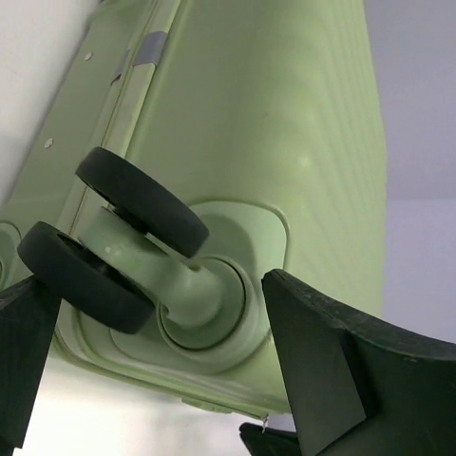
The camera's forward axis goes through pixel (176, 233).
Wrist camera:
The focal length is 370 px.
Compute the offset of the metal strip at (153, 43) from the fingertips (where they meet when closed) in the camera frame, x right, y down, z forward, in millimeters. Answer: (-10, -145, 102)
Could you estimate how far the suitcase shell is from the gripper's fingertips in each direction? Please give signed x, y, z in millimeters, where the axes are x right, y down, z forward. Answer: (38, -86, 47)
